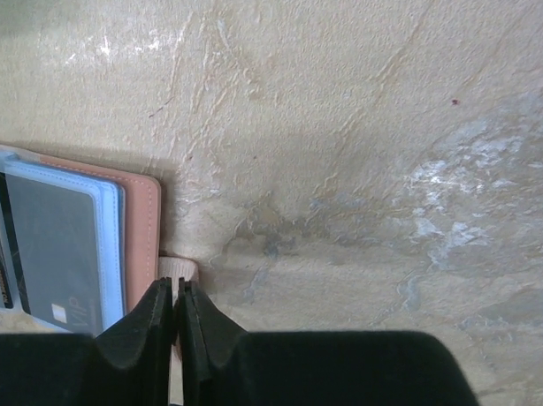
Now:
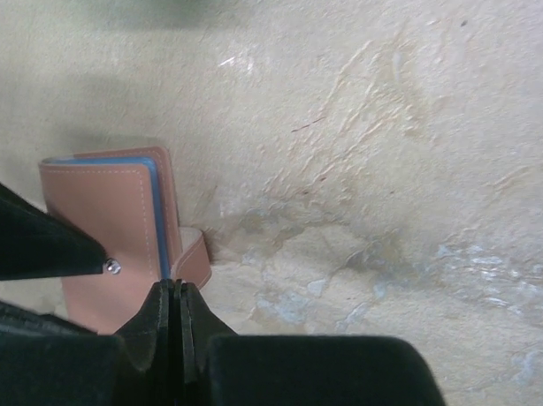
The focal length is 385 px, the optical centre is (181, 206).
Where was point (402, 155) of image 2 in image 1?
[253, 119]
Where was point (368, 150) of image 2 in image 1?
[222, 121]
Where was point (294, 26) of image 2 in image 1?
[119, 12]
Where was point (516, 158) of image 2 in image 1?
[350, 102]
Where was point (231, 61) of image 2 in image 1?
[73, 58]
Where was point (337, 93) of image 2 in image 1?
[178, 70]
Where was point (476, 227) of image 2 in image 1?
[335, 174]
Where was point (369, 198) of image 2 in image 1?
[236, 167]
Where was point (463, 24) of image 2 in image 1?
out of view
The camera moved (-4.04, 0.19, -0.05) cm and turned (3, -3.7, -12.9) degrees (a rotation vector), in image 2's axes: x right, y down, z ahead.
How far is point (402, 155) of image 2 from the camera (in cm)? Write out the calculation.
In image 1: (253, 119)
Lens distortion: small
Corrected for the turn = (253, 119) rotated by (-3, 3.7, 12.9) degrees = (294, 160)
Shift in x = 294 − 402 = -108 px
Pixels from centre = 294 − 181 = 113 px
Depth = (focal length × move right − pixels from centre × move ahead) / shift = (385 × (-4.04) − 113 × (-0.05)) / (-108) = (-1555.4 − (-5.65)) / (-108) = -1549.75 / (-108) = 14.3 cm
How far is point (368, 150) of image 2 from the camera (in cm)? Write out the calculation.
In image 1: (222, 121)
Lens distortion: small
Corrected for the turn = (222, 121) rotated by (-3, 3.7, 12.9) degrees = (262, 155)
Shift in x = 262 − 368 = -106 px
Pixels from centre = 262 − 181 = 81 px
Depth = (focal length × move right − pixels from centre × move ahead) / shift = (385 × (-4.04) − 81 × (-0.05)) / (-106) = (-1555.4 − (-4.05)) / (-106) = -1551.35 / (-106) = 14.6 cm
